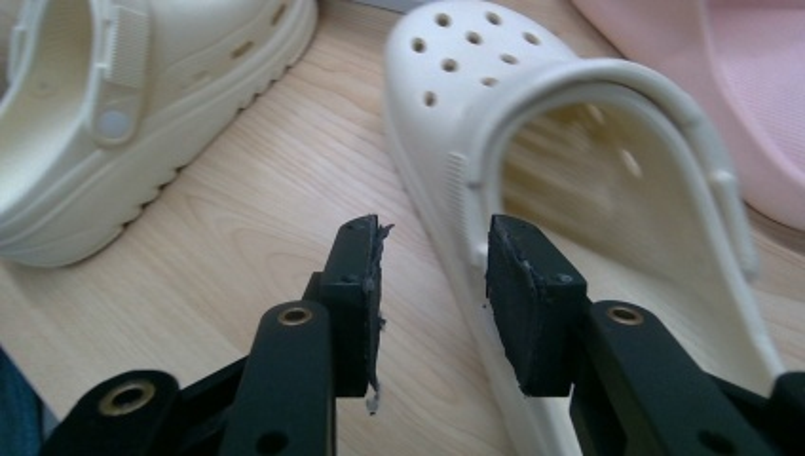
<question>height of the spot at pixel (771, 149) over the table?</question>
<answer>It's 2.5 centimetres up.</answer>
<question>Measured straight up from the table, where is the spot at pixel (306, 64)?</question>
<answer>Its height is 0.0 centimetres.</answer>
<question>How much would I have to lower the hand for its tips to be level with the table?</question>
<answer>I'd estimate 9.6 centimetres.</answer>
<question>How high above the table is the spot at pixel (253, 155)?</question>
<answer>Its height is 0.0 centimetres.</answer>
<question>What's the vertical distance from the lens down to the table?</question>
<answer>The camera is at 20.0 centimetres.</answer>
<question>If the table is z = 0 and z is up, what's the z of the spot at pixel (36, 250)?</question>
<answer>It's 2.6 centimetres up.</answer>
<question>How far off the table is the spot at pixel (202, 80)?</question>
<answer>Its height is 3.5 centimetres.</answer>
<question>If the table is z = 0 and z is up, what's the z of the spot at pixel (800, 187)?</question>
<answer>Its height is 2.2 centimetres.</answer>
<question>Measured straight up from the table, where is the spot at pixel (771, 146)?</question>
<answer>Its height is 2.5 centimetres.</answer>
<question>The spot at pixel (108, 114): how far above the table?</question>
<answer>It's 6.0 centimetres up.</answer>
